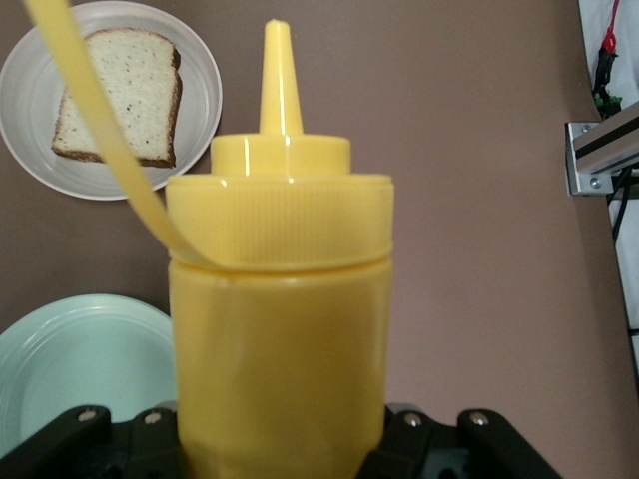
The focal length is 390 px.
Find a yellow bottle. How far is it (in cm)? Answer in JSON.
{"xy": [283, 329], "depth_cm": 8.2}
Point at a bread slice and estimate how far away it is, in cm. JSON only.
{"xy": [136, 62], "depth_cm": 37.6}
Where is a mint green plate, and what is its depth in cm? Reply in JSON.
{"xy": [98, 349], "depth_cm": 33.0}
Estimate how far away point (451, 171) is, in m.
0.399
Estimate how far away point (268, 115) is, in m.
0.098
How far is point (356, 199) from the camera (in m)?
0.084
